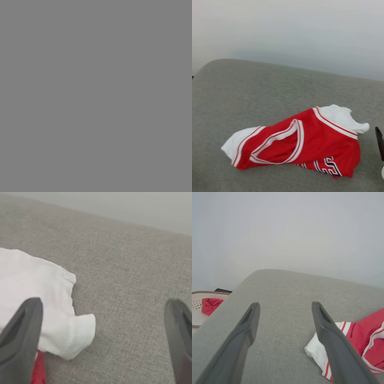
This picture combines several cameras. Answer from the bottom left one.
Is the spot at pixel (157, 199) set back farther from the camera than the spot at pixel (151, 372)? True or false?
True.
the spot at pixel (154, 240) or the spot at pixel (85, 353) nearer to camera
The spot at pixel (85, 353).
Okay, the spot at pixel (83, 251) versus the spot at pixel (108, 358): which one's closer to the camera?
The spot at pixel (108, 358).
